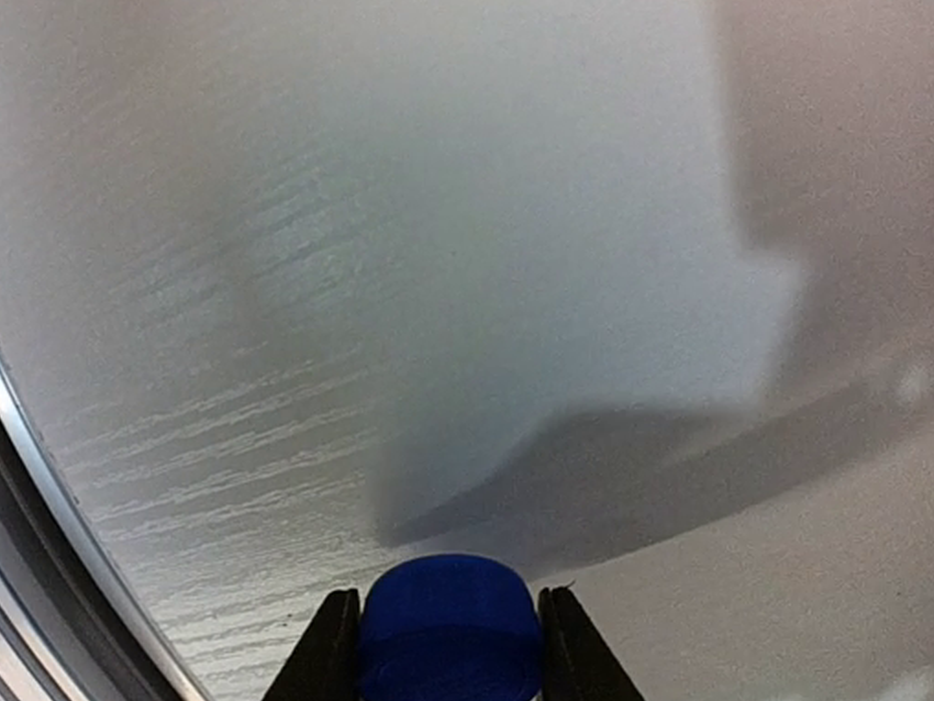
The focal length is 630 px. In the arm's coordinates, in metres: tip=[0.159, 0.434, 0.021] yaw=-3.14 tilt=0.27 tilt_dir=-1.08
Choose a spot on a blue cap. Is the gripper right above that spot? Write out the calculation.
Blue cap: at (448, 648)
Spot straight below the gripper: (449, 619)
Offset right in the image ≈ 0.001 m
Offset up in the image ≈ 0.007 m (as if seen from straight overhead; perspective puts the point's pixel below the landing spot)
Image right, in the arm's axes = (cos(yaw), sin(yaw)) = (cos(-3.14), sin(-3.14)) = (-1.000, -0.002)
Image up, in the arm's axes = (-sin(yaw), cos(yaw)) = (0.002, -1.000)
Move = offset right * image right + offset up * image up = 0.001 * (-1.000, -0.002) + 0.007 * (0.002, -1.000) = (-0.001, -0.007) m
Target = tip + move = (0.159, 0.434) + (-0.001, -0.007) = (0.158, 0.427) m
Distance to move = sqrt((-0.001)^2 + (-0.007)^2) = 0.007 m
Lined up (within 0.02 m)? 0.007 < 0.02, so yes
